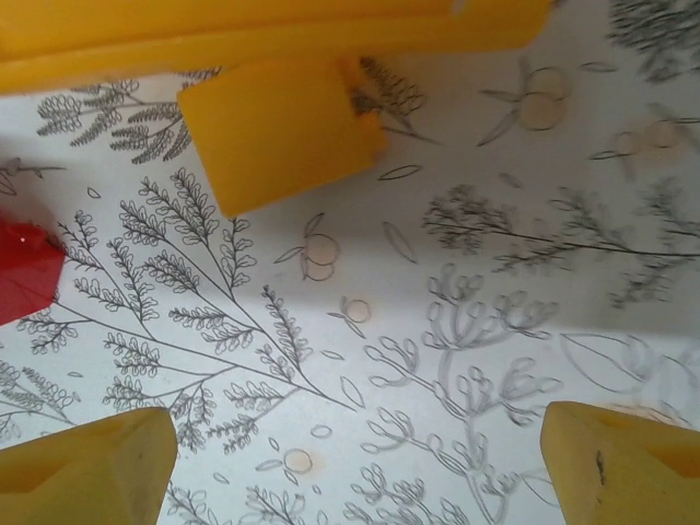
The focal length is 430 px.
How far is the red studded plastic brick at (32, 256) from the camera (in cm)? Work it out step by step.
Real size ≈ 2.5 cm
Edge pixels: (32, 225), (32, 312)
Size in the image = 312 − 225 = 87 px
Depth = focal length × real size / size in the image = 430 × 2.5 / 87 = 12.4 cm
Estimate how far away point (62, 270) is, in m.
0.13
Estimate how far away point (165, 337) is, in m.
0.13
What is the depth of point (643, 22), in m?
0.10
